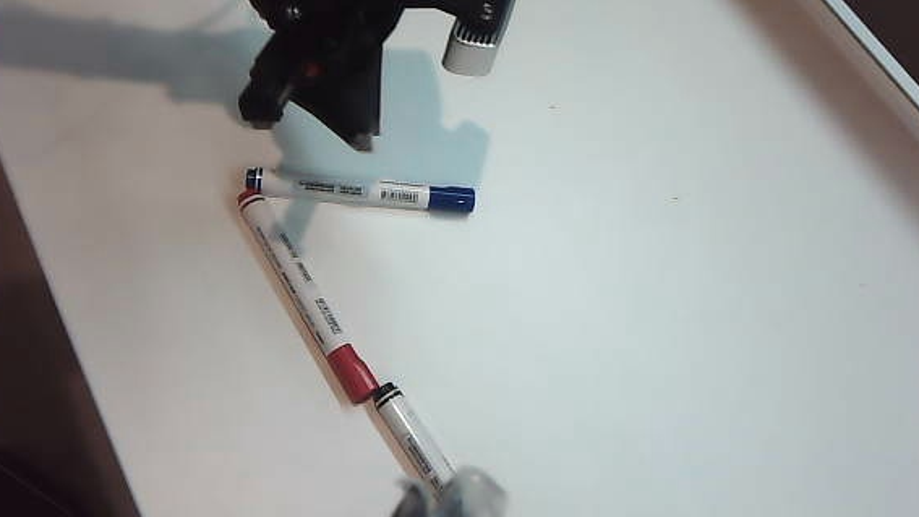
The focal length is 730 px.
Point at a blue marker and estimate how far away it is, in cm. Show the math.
Pixel: (383, 193)
Edges: (244, 180), (474, 202)
Size in the image = √((474 − 244)² + (202 − 180)²) = 231 px
Real size ≈ 14.4 cm
Depth = focal length × real size ÷ size in the image = 730 × 14.4 ÷ 231 = 45.5 cm
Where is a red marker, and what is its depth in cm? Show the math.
Pixel: (318, 315)
Edges: (244, 194), (367, 398)
Size in the image = √((367 − 244)² + (398 − 194)²) = 238 px
Real size ≈ 14.3 cm
Depth = focal length × real size ÷ size in the image = 730 × 14.3 ÷ 238 = 43.9 cm
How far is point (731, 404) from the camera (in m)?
0.488
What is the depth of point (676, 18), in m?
0.663
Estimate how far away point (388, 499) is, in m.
0.397
